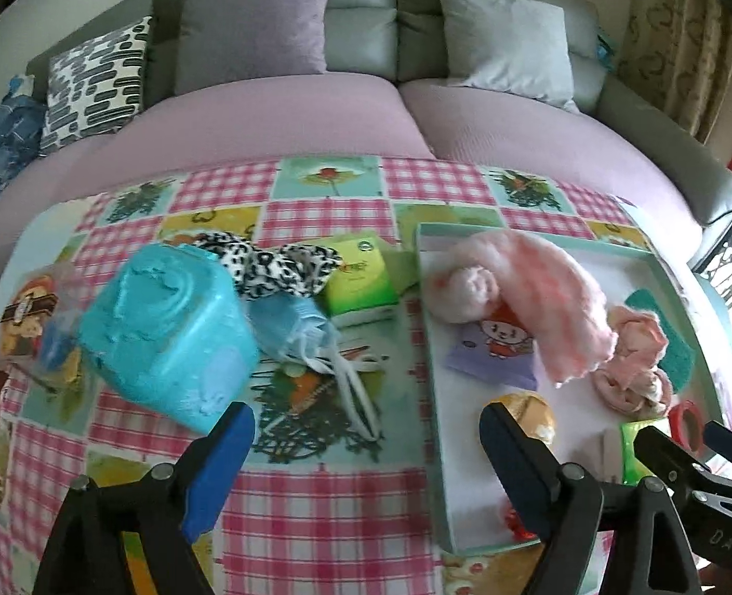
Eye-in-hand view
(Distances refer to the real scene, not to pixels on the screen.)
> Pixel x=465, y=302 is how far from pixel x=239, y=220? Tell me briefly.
Straight line: 22cm.
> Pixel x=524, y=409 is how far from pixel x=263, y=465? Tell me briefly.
Straight line: 16cm.
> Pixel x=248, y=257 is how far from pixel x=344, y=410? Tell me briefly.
Straight line: 11cm.
